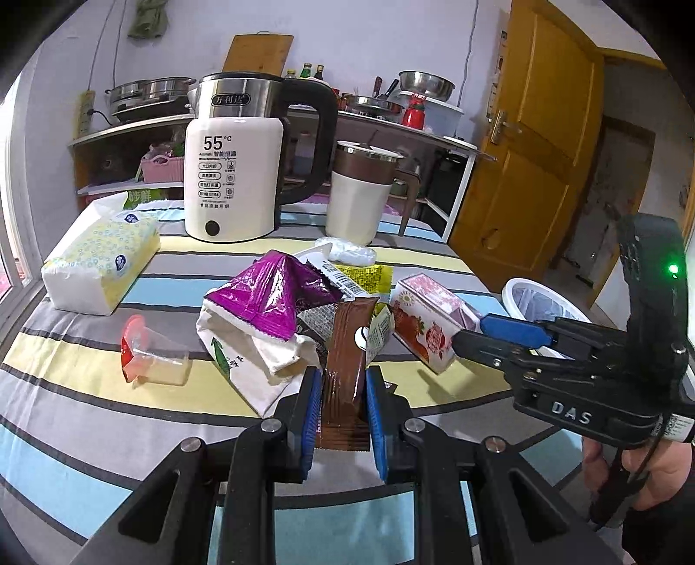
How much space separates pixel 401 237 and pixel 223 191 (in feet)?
0.926

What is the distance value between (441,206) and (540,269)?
85.9cm

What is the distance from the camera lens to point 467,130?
115.6 centimetres

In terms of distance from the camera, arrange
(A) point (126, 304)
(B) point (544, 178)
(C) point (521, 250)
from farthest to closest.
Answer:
(C) point (521, 250) > (B) point (544, 178) > (A) point (126, 304)

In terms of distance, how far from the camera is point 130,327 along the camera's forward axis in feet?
0.423

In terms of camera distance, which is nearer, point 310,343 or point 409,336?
point 310,343

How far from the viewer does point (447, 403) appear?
185 millimetres

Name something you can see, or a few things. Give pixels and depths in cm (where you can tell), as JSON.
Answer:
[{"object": "brown snack wrapper", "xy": [345, 368], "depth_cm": 12.0}, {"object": "yellow wrapper", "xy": [364, 273], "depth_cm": 23.3}, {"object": "white paper bag", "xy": [256, 352], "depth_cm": 16.9}, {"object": "purple foil bag", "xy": [274, 296], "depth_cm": 15.1}, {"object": "red lid", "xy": [128, 356], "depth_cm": 11.9}, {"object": "striped table", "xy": [86, 412]}]

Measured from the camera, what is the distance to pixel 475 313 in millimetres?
198

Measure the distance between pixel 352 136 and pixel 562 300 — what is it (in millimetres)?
1209

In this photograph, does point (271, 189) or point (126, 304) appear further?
point (271, 189)

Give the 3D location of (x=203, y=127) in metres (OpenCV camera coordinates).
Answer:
(-0.163, -0.202, 0.226)

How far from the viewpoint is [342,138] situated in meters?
1.167

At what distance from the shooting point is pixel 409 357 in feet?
0.718

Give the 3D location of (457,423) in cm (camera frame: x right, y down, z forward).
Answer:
(8.3, 8.9, 17.1)

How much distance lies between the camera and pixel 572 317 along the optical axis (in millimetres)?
379

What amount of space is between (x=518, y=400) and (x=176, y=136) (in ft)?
3.914

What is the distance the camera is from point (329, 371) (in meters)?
0.121
